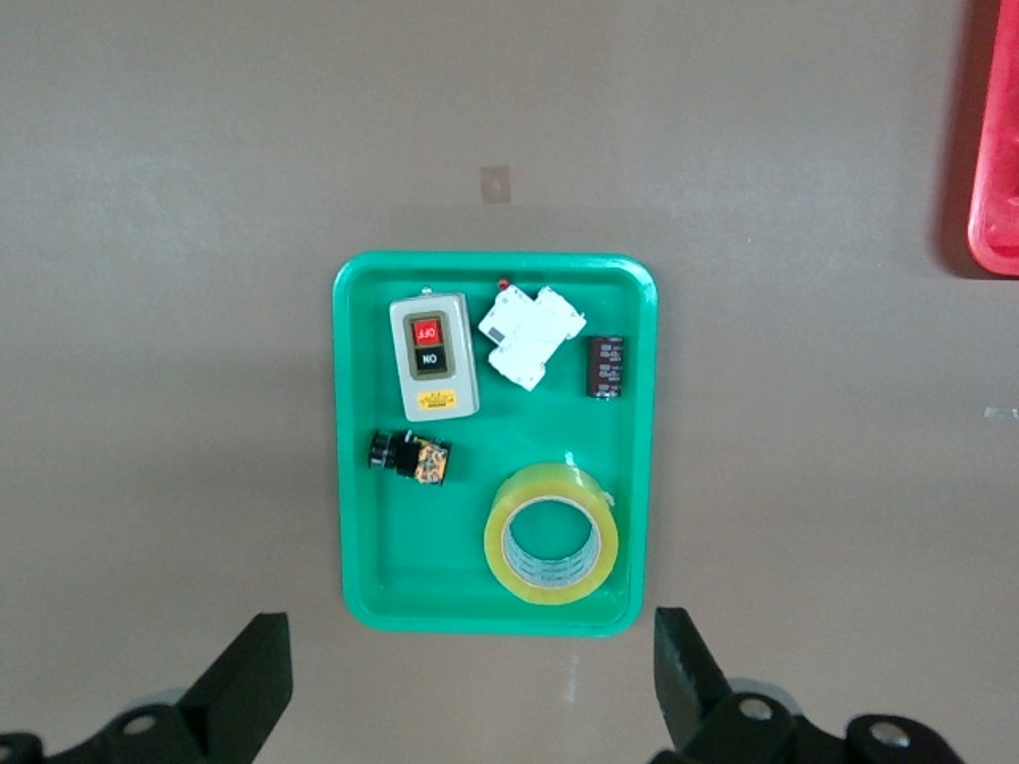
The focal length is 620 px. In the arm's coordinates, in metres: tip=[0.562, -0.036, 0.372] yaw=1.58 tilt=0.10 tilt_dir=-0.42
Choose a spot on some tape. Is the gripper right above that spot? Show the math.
Tape: at (543, 581)
Spot straight below the gripper: (519, 389)
Gap right in the picture ≈ 0.017 m
Gap up in the picture ≈ -0.165 m
Picture right, in the arm's axes = (cos(yaw), sin(yaw)) = (cos(1.58), sin(1.58)) = (-0.009, 1.000)
Picture up, in the arm's axes = (-sin(yaw), cos(yaw)) = (-1.000, -0.009)
Move = gap right · picture right + gap up · picture up = 0.017 · (-0.009, 1.000) + (-0.165) · (-1.000, -0.009) = (0.165, 0.018) m
Target = tip + move = (0.562, -0.036) + (0.165, 0.018) = (0.727, -0.018) m
Distance to move = √(0.165² + 0.018²) = 0.166 m
Lined up (within 0.02 m)? 0.166 ≥ 0.02, so no
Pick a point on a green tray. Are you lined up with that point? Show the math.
Green tray: at (411, 553)
Spot straight below the gripper: (519, 389)
Gap right in the picture ≈ -0.103 m
Gap up in the picture ≈ -0.158 m
Picture right, in the arm's axes = (cos(yaw), sin(yaw)) = (cos(1.58), sin(1.58)) = (-0.009, 1.000)
Picture up, in the arm's axes = (-sin(yaw), cos(yaw)) = (-1.000, -0.009)
Move = gap right · picture right + gap up · picture up = -0.103 · (-0.009, 1.000) + (-0.158) · (-1.000, -0.009) = (0.159, -0.102) m
Target = tip + move = (0.562, -0.036) + (0.159, -0.102) = (0.721, -0.138) m
Distance to move = √(0.159² + (-0.102)²) = 0.189 m
Lined up (within 0.02 m)? 0.189 ≥ 0.02, so no
